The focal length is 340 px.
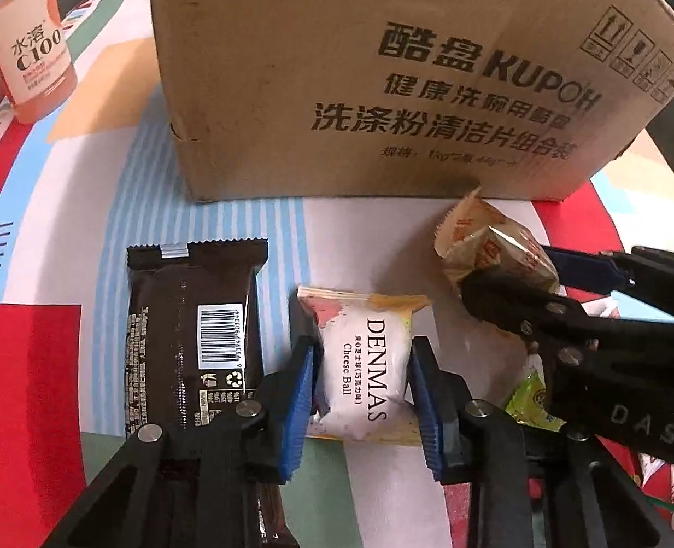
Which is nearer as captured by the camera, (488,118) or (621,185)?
(488,118)

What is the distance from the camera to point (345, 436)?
10.0 cm

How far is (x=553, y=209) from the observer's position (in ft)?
0.63

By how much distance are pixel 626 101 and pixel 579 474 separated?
0.16 m

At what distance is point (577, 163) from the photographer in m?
0.15

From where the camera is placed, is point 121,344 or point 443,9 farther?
point 121,344

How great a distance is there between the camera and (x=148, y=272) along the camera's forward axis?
0.396 ft

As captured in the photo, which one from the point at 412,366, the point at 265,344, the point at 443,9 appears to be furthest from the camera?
the point at 265,344

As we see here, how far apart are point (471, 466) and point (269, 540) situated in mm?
76

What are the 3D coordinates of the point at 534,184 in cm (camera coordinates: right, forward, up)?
(11.4, 16.7, 5.2)

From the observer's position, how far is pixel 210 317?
11.5cm

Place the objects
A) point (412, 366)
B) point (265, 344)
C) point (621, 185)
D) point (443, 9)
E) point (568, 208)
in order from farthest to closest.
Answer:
point (621, 185) > point (568, 208) > point (265, 344) > point (412, 366) > point (443, 9)

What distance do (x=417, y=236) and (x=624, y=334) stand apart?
0.356 feet

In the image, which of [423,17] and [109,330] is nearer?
[423,17]

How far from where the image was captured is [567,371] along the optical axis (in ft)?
0.21

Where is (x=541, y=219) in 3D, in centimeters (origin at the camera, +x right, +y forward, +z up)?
(13.1, 18.5, 3.5)

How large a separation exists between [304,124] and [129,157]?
0.375 ft

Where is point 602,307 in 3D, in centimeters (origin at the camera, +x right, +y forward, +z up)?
(16.8, 16.5, -2.4)

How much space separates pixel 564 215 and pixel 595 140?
0.08m

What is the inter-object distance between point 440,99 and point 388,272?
7.8cm

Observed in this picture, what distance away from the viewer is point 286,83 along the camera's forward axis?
93 millimetres

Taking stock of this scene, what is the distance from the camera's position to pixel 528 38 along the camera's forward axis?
0.08 meters

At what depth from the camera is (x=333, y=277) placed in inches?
5.75
